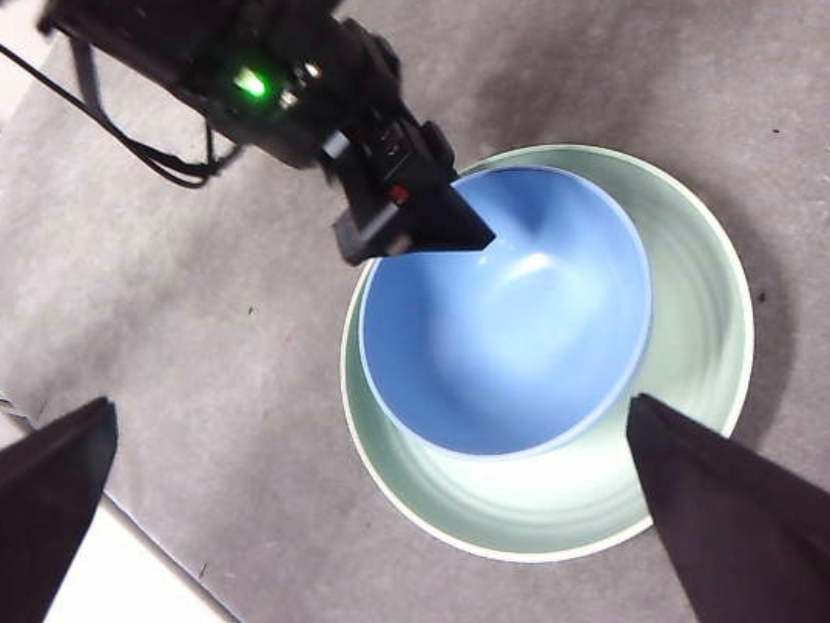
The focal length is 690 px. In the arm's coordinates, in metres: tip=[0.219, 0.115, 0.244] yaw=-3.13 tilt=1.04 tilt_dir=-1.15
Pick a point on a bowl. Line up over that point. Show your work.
Bowl: at (499, 349)
Spot straight below the gripper: (679, 564)
Offset right in the picture ~ -0.061 m
Offset up in the picture ~ 0.101 m
Picture right, in the arm's axes = (cos(yaw), sin(yaw)) = (cos(-3.13), sin(-3.13)) = (-1.000, -0.012)
Picture up, in the arm's axes = (-sin(yaw), cos(yaw)) = (0.012, -1.000)
Move = offset right * picture right + offset up * picture up = -0.061 * (-1.000, -0.012) + 0.101 * (0.012, -1.000) = (0.062, -0.100) m
Target = tip + move = (0.219, 0.115) + (0.062, -0.100) = (0.281, 0.015) m
Length of the move = sqrt(0.062**2 + (-0.100)**2) = 0.118 m
Lined up to begin with (within 0.02 m)? 0.118 >= 0.02, so no
